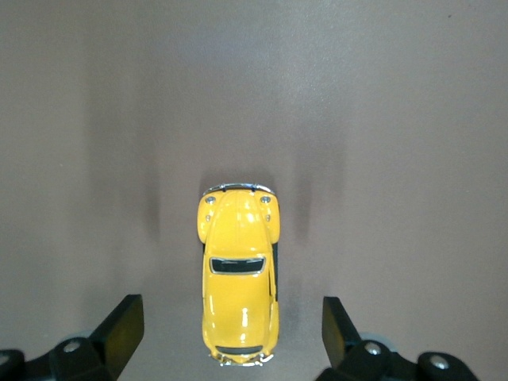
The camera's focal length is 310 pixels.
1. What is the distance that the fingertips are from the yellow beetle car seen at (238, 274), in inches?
0.7 in from the fingertips.
